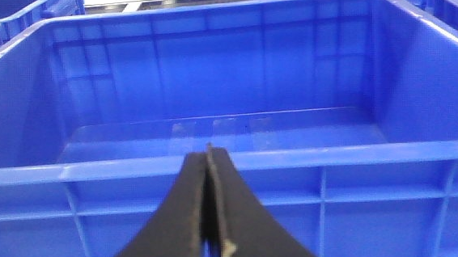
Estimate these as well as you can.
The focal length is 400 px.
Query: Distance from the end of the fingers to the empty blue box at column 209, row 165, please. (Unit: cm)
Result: roughly 1.7 centimetres
